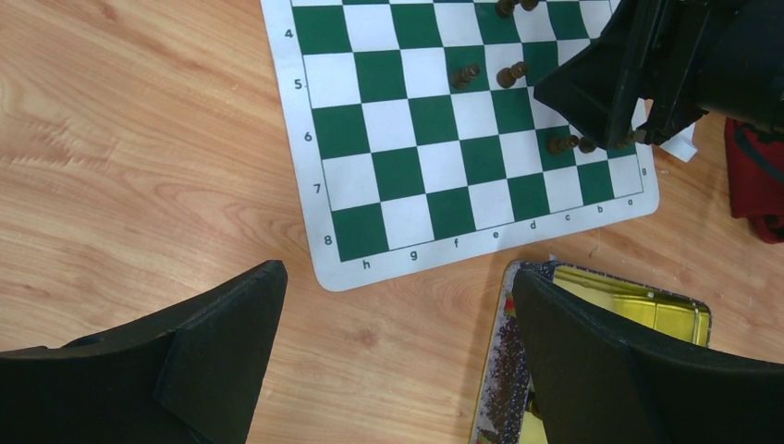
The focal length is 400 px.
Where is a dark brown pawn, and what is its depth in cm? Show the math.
Location: (466, 73)
Opposite edges: (451, 84), (480, 69)
Apparent size = sqrt((480 - 451)**2 + (84 - 69)**2) = 33 px
Real size ~ 2.6 cm
Depth = focal length * real size / apparent size = 400 * 2.6 / 33 = 31.5 cm
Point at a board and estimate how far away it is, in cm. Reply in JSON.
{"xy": [434, 184], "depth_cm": 31.1}
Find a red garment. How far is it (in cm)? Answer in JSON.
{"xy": [755, 189], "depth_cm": 39.8}
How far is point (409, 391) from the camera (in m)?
0.30
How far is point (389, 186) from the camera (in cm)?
29.9
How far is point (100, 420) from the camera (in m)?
0.06
